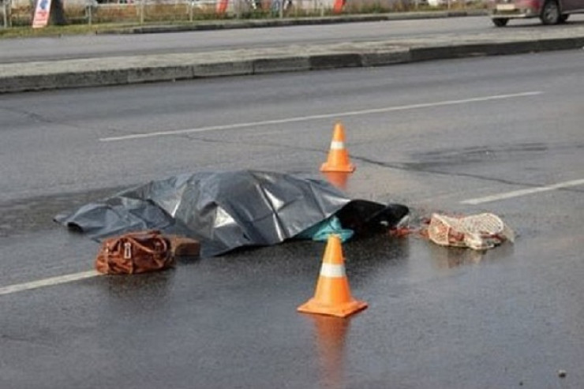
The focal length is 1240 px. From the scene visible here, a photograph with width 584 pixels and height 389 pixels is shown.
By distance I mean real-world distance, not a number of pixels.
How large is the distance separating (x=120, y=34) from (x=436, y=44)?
13.9 metres

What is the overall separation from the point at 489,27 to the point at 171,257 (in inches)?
1084

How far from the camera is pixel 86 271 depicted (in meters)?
7.08

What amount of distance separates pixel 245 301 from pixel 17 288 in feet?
4.14

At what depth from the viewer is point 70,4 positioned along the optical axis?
52125mm

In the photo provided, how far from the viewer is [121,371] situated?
531 centimetres

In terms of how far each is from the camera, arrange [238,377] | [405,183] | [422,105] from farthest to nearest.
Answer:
[422,105], [405,183], [238,377]

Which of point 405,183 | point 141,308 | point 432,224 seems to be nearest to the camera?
point 141,308

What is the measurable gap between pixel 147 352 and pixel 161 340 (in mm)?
187

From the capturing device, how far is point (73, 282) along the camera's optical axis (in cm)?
683

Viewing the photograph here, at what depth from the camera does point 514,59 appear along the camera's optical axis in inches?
883

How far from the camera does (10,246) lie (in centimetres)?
770

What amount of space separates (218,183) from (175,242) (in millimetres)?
694

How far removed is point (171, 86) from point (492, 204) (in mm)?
9686

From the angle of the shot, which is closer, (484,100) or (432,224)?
(432,224)

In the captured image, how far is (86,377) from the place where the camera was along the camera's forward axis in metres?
5.23

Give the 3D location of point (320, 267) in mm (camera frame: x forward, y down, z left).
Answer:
(7105, 416, -165)

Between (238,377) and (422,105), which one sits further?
(422,105)

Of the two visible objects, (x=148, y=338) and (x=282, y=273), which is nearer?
(x=148, y=338)

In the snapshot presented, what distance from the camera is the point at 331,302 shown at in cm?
616

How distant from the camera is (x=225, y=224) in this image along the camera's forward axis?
302 inches

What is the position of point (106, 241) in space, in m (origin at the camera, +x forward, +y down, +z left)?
(7.22, 0.28, 1.08)

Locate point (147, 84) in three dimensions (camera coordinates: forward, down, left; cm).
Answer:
(1825, -163, 212)
